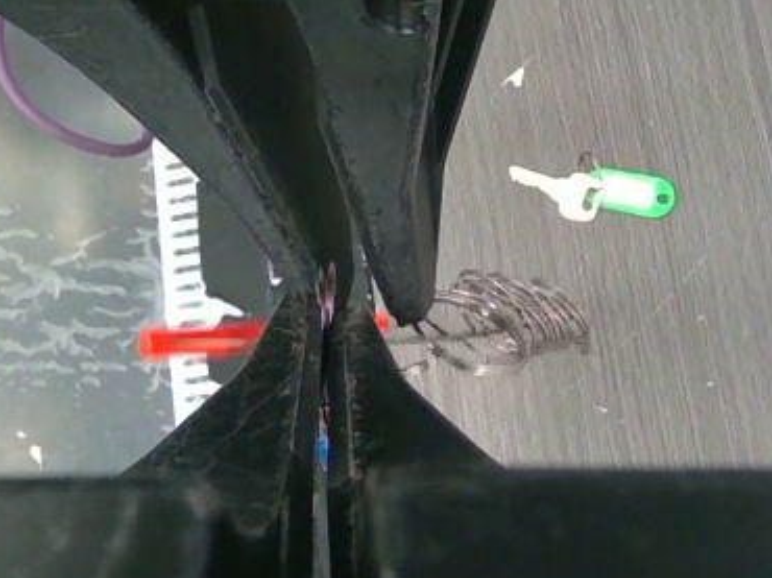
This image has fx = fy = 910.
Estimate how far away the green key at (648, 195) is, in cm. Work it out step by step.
Actual size ~ 4.1 cm
Edge pixels: (601, 188), (677, 200)
Size in the image = sqrt((677 - 601)**2 + (200 - 188)**2) = 77 px
Distance from the camera = focal length * actual size / size in the image = 910 * 4.1 / 77 = 48.5 cm
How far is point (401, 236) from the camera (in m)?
0.143
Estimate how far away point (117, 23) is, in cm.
10.5
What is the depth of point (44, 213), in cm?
57.7
